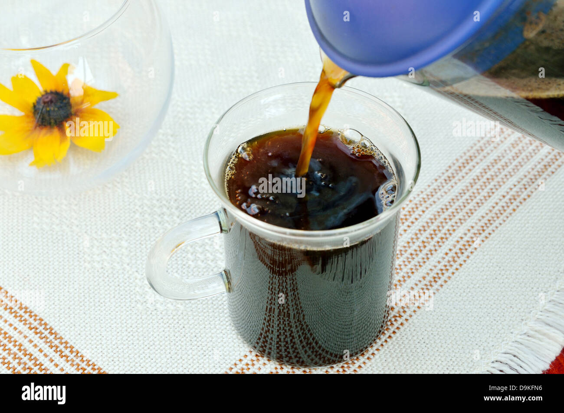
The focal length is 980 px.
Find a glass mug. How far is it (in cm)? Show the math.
Location: (293, 263)
Endpoints: (277, 360), (315, 84)
Size in the image = √((315 − 277)² + (360 − 84)²) = 279 px
True size ≈ 11.6 cm
Depth = focal length × true size / size in the image = 980 × 11.6 / 279 = 40.7 cm
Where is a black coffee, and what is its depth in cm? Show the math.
Location: (309, 277)
Endpoints: (296, 130), (309, 365)
Size in the image = √((309 − 296)² + (365 − 130)²) = 235 px
True size ≈ 9.8 cm
Depth = focal length × true size / size in the image = 980 × 9.8 / 235 = 40.9 cm
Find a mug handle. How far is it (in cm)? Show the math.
Location: (173, 246)
Endpoints: (167, 297), (219, 209)
Size in the image = √((219 − 167)² + (297 − 209)²) = 102 px
True size ≈ 4.2 cm
Depth = focal length × true size / size in the image = 980 × 4.2 / 102 = 40.4 cm
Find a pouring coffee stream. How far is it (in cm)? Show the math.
Location: (319, 109)
Endpoints: (296, 175), (334, 64)
Size in the image = √((334 − 296)² + (175 − 64)²) = 117 px
True size ≈ 4.7 cm
Depth = focal length × true size / size in the image = 980 × 4.7 / 117 = 39.4 cm
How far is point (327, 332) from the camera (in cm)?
41.4
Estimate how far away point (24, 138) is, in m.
0.472
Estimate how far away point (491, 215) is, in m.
0.481
